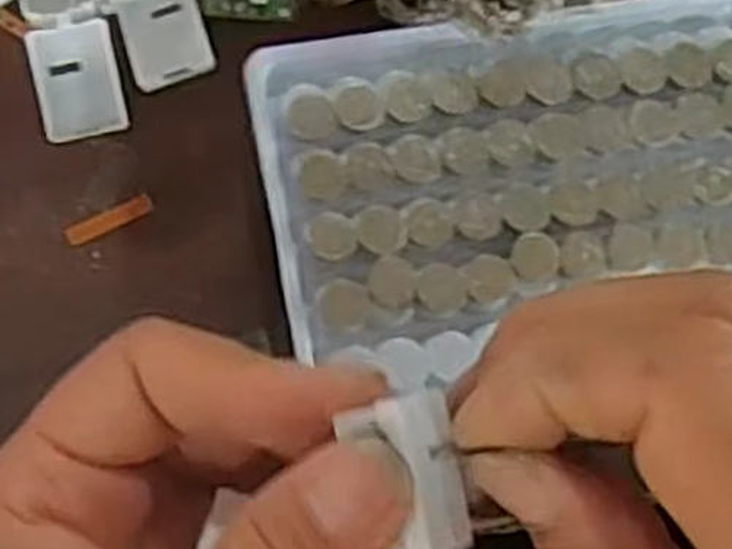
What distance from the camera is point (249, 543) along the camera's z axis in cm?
18.3

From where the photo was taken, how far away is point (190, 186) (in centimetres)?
28.0

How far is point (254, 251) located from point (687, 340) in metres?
0.133

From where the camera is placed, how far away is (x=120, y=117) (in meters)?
0.275

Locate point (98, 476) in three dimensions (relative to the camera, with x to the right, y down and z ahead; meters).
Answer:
(-0.048, 0.036, 0.203)

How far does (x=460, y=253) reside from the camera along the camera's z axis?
0.278 metres

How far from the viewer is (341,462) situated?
0.185 metres

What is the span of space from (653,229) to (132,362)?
14.1 cm

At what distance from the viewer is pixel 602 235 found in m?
0.285

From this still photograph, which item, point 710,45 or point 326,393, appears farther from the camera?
point 710,45

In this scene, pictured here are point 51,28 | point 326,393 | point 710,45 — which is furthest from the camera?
point 710,45

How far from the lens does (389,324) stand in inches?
10.89

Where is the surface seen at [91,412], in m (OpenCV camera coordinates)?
(-0.049, 0.025, 0.202)

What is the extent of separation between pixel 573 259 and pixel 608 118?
0.036 m

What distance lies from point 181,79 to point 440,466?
0.126m

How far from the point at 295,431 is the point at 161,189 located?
0.104 m

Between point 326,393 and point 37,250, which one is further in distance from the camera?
point 37,250

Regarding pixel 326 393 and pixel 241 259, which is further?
pixel 241 259

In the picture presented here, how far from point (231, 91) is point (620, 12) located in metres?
0.100

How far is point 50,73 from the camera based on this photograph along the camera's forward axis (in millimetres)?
270

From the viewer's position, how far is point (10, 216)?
0.271m

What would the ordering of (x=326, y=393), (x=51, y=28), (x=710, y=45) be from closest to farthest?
(x=326, y=393) → (x=51, y=28) → (x=710, y=45)

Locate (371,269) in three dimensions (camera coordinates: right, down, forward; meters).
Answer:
(0.001, -0.001, 0.275)
